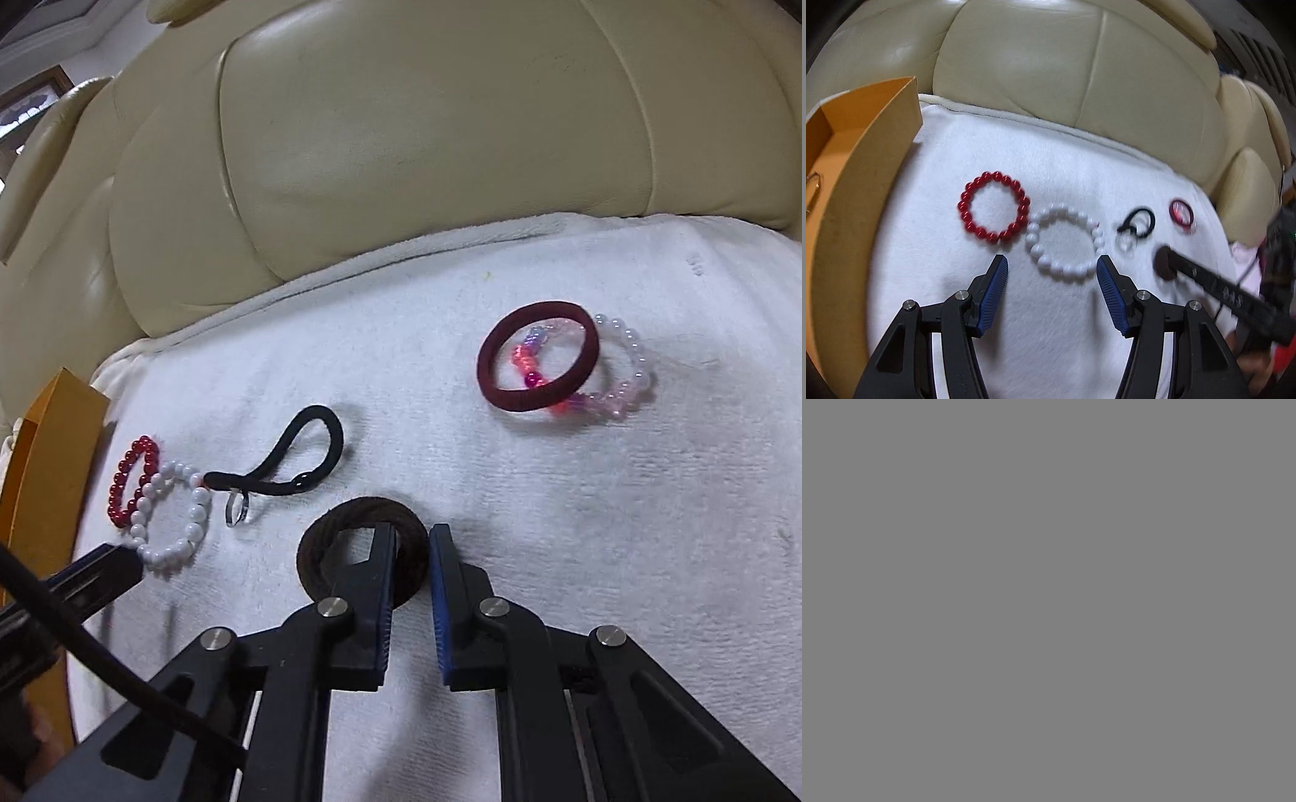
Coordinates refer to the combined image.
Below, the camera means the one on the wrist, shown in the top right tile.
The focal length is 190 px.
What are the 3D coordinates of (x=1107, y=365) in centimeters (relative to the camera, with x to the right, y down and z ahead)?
(4.3, 11.7, 10.2)

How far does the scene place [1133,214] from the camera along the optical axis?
185 mm

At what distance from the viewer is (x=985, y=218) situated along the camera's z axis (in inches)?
5.41

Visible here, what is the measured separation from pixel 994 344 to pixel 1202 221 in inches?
13.91

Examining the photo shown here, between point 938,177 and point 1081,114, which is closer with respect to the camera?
point 938,177

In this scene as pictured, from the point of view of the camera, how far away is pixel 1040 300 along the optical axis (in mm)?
117

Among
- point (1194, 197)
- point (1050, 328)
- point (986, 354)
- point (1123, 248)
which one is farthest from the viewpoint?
point (1194, 197)

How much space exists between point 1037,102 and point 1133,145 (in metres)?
0.162

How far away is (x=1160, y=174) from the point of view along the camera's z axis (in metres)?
0.278

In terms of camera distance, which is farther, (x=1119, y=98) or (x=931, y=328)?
(x=1119, y=98)

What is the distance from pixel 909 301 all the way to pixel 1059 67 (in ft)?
0.913

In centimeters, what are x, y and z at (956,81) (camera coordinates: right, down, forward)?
(-13.7, -18.7, 19.9)

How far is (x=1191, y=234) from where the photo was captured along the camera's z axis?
22.1cm

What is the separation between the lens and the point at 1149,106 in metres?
0.233

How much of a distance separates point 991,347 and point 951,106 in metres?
0.276

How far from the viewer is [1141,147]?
274 millimetres

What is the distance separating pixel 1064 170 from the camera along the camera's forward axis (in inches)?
7.71
